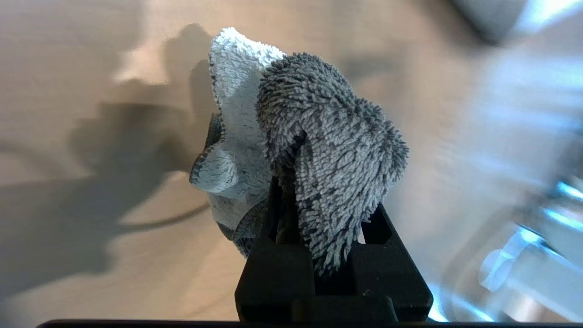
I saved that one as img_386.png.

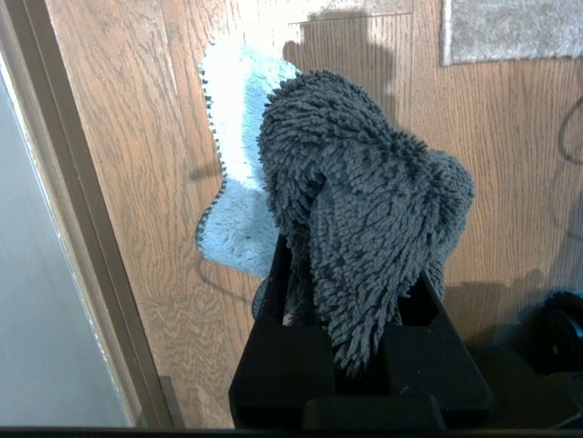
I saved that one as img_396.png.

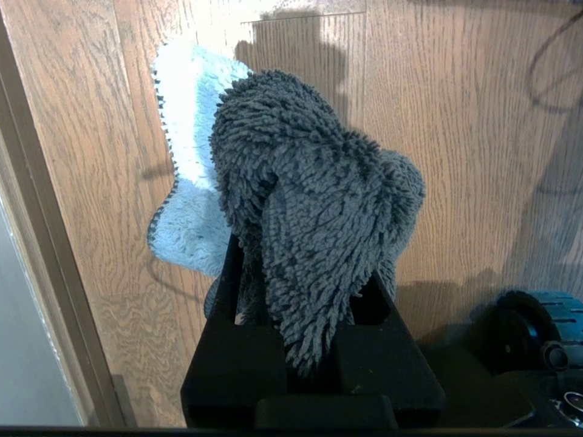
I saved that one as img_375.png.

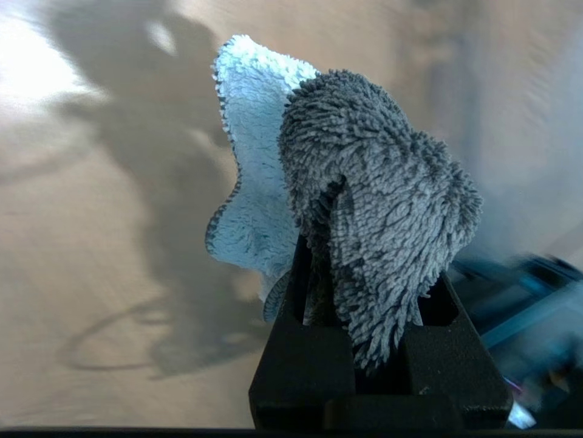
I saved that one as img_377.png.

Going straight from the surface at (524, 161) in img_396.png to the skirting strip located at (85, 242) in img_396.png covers 0.55 m.
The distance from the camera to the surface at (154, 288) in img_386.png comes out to 0.28 m.
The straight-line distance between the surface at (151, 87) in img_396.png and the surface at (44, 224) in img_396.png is 0.20 m.
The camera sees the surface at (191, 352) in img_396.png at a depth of 0.64 m.
